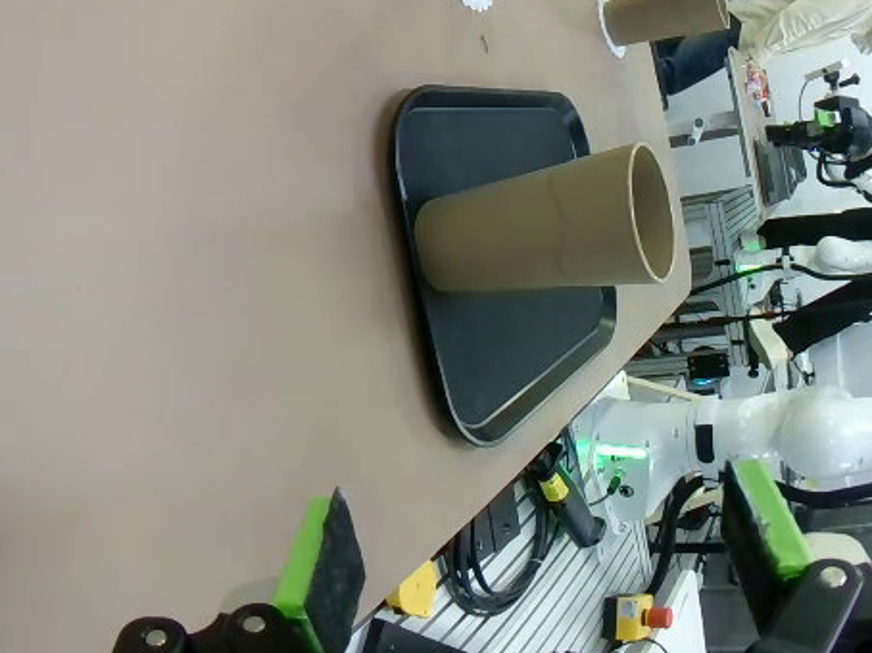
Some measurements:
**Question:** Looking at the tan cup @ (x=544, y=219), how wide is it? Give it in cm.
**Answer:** 7.5 cm

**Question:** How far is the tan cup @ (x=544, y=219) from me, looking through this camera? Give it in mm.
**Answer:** 407 mm

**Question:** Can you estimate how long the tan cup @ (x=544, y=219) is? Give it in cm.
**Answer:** 17.6 cm

